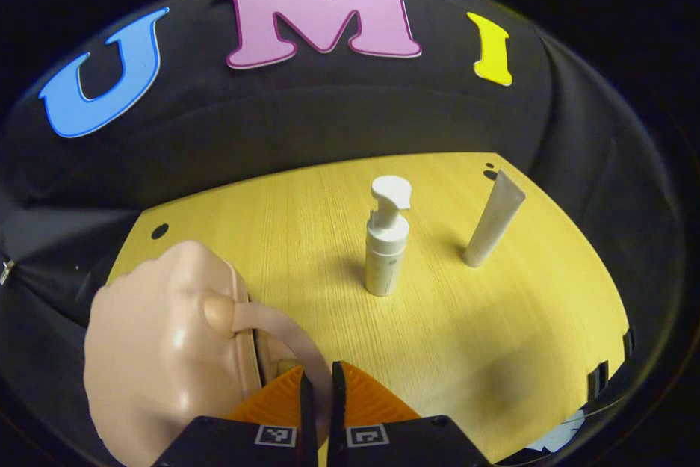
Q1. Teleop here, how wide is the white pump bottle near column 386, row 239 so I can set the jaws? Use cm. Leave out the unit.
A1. 4.0

